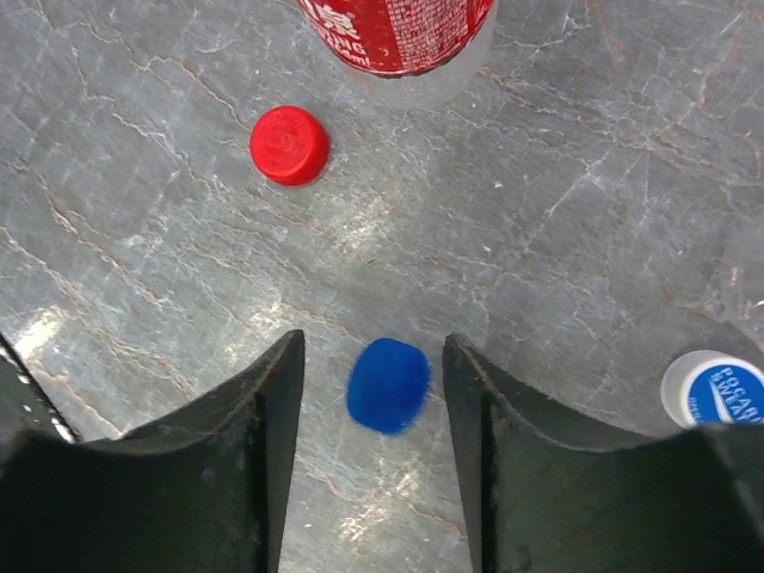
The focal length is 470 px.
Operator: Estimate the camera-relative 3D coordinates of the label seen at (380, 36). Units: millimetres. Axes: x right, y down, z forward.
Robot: (0, -68, 125)
